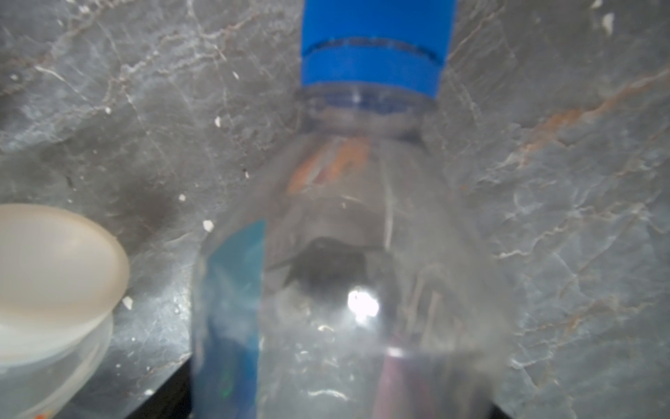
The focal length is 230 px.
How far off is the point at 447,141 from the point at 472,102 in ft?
0.05

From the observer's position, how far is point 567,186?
94mm

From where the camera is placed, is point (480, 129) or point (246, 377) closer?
point (246, 377)

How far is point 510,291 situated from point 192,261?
5.51 inches

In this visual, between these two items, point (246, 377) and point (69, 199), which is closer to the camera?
point (246, 377)

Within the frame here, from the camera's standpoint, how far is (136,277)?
0.327ft

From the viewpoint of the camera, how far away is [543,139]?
3.50 inches

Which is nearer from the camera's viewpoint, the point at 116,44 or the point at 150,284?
the point at 116,44

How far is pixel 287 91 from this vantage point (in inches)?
3.26

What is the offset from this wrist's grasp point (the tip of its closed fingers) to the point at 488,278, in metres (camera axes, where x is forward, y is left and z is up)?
(0.009, -0.075, 0.022)

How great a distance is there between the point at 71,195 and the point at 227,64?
7.7 cm

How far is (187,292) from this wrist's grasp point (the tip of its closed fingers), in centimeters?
5.9

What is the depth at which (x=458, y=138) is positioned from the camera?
0.290ft

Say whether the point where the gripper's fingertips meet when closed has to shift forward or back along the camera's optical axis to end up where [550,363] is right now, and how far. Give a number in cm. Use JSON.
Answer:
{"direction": "forward", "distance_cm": 2.2}

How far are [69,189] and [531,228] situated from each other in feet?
0.61

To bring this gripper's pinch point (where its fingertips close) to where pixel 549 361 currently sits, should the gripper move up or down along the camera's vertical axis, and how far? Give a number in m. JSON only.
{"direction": "down", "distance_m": 0.020}

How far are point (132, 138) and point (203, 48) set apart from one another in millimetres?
40

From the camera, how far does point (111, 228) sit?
9.4 cm

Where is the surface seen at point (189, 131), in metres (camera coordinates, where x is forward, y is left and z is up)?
(0.086, 0.047, 0.026)

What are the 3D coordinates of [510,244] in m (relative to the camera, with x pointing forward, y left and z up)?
(0.100, -0.081, -0.014)

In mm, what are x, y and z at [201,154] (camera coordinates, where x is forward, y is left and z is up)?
(88, 44, 19)

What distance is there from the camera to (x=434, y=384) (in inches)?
2.74

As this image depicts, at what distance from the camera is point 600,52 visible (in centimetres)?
8.2

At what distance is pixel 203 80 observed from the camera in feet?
0.27

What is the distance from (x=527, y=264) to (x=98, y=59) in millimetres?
181
